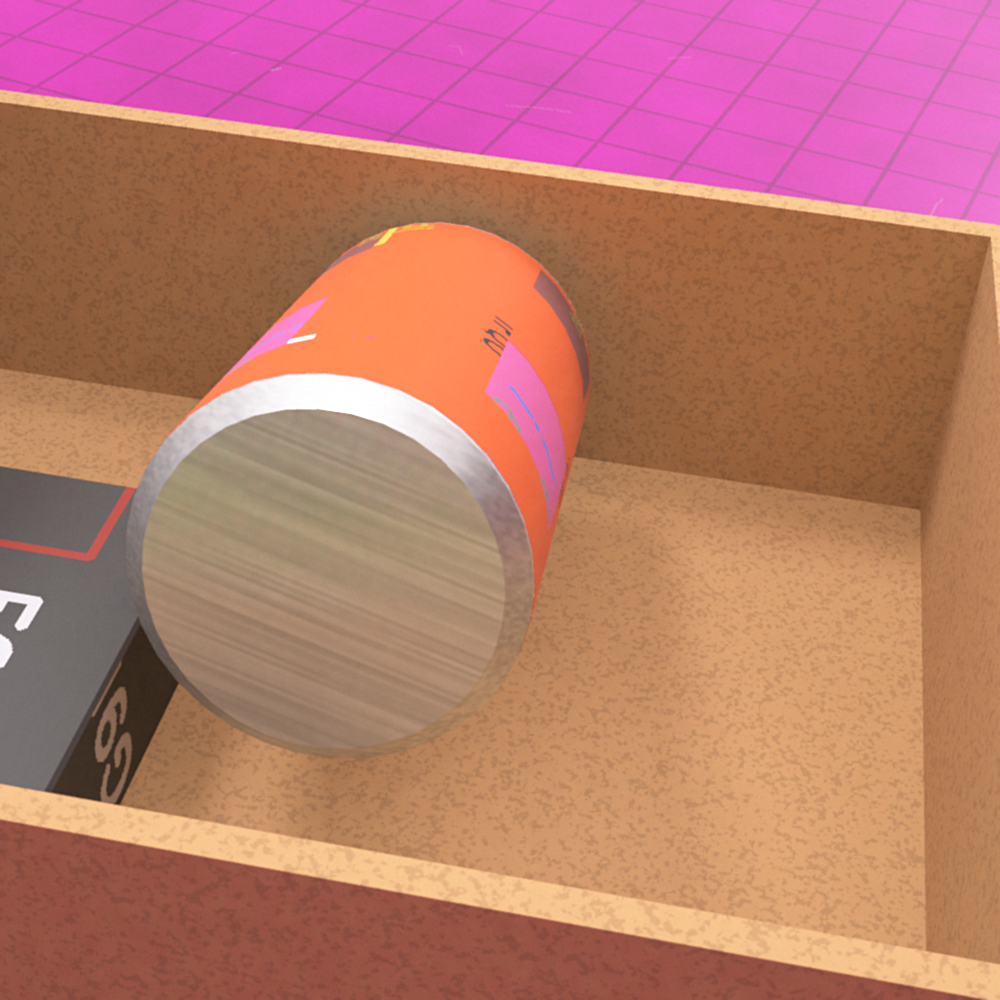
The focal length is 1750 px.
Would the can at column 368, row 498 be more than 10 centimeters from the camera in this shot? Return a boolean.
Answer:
True
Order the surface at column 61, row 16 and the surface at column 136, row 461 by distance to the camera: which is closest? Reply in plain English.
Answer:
For the surface at column 61, row 16 versus the surface at column 136, row 461, closer to the camera is the surface at column 136, row 461.
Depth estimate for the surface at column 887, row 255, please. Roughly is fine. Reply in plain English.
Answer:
The surface at column 887, row 255 sits 37 centimeters from the camera.
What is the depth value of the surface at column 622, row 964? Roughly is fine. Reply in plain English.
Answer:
The camera is separated from the surface at column 622, row 964 by 22 centimeters.
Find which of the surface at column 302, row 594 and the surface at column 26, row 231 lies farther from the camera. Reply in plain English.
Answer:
Of the surface at column 302, row 594 and the surface at column 26, row 231, the one farther from the camera is the surface at column 26, row 231.
